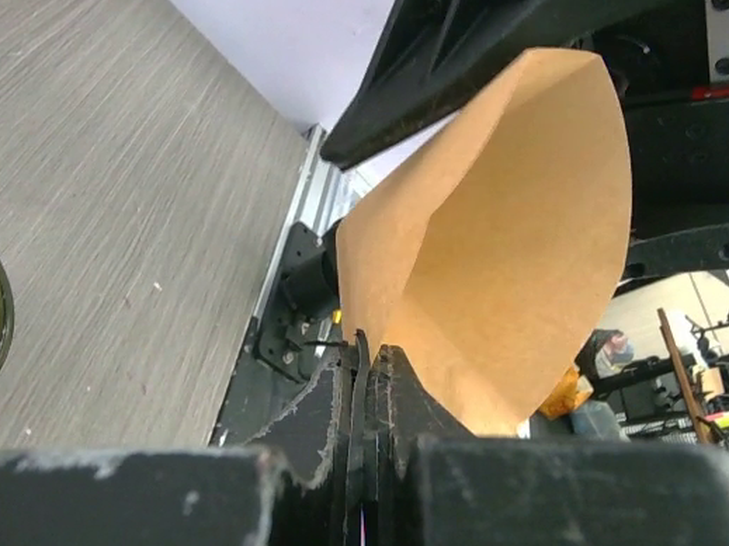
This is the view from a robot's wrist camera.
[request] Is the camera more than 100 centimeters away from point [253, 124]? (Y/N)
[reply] N
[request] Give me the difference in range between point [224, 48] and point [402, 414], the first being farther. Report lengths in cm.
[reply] 61.4
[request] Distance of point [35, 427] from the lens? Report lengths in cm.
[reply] 36.1
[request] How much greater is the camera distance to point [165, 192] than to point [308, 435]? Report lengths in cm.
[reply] 45.1
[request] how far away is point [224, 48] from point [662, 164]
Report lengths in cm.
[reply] 63.7
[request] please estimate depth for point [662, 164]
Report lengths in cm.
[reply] 18.8
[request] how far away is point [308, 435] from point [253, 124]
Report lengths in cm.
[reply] 65.7
